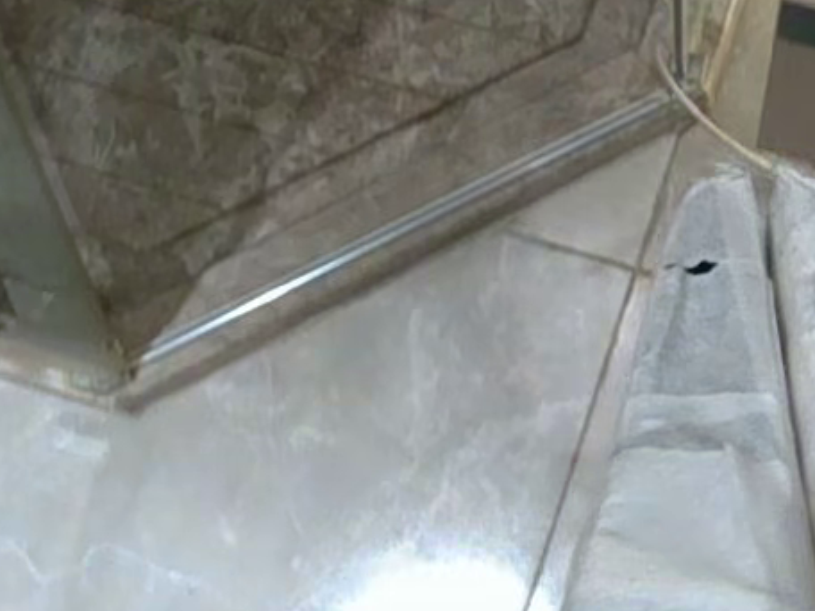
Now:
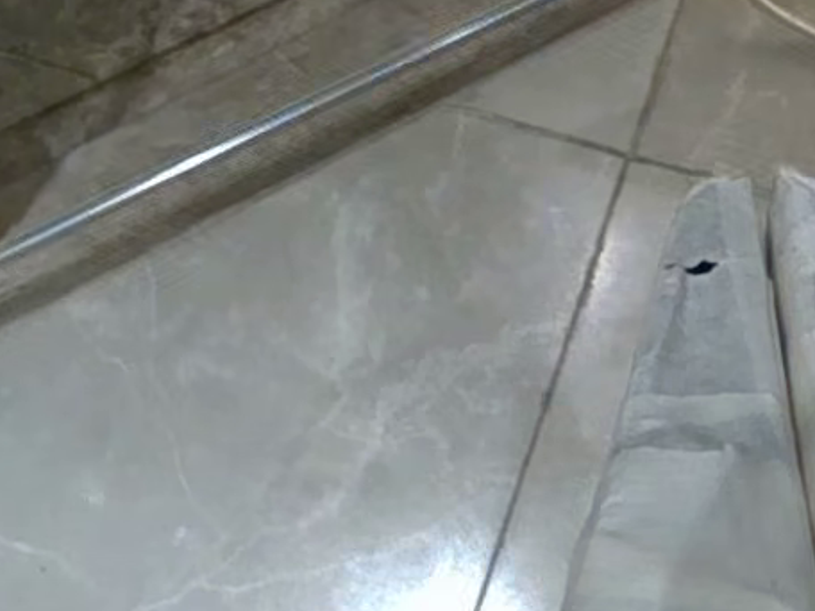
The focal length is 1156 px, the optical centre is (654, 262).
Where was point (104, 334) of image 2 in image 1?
[232, 410]
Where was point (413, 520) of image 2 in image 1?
[473, 554]
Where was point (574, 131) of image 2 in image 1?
[593, 250]
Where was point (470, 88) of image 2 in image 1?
[512, 216]
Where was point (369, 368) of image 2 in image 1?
[437, 436]
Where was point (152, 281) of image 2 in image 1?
[268, 368]
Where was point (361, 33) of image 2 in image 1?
[428, 173]
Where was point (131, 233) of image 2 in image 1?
[253, 332]
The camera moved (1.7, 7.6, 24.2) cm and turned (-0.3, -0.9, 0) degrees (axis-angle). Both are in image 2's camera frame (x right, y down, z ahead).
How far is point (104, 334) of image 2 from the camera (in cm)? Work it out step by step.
In image 1: (232, 410)
Lens distortion: small
Without the rotation = (232, 410) rotated by (0.3, 0.9, 0) degrees = (253, 403)
Shift in x = 253 − 104 = 149 px
Pixels from centre = 253 − 654 = -401 px
Depth = (focal length × move right − pixels from centre × move ahead) / shift = (1156 × 1.7 − (-401) × 24.2) / 149 = (1965.2 − (-9704.2)) / 149 = 11669.4 / 149 = 78.3 cm
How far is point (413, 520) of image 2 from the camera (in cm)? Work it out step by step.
In image 1: (473, 554)
Lens distortion: small
Without the rotation = (473, 554) rotated by (0.3, 0.9, 0) degrees = (492, 547)
Shift in x = 492 − 413 = 79 px
Pixels from centre = 492 − 654 = -162 px
Depth = (focal length × move right − pixels from centre × move ahead) / shift = (1156 × 1.7 − (-162) × 24.2) / 79 = (1965.2 − (-3920.4)) / 79 = 5885.6 / 79 = 74.5 cm
